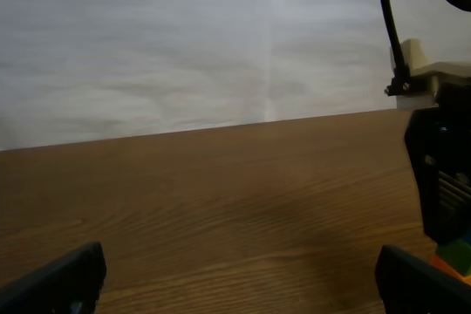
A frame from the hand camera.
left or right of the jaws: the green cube Right.
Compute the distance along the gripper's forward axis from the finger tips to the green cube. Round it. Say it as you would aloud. Ten centimetres.
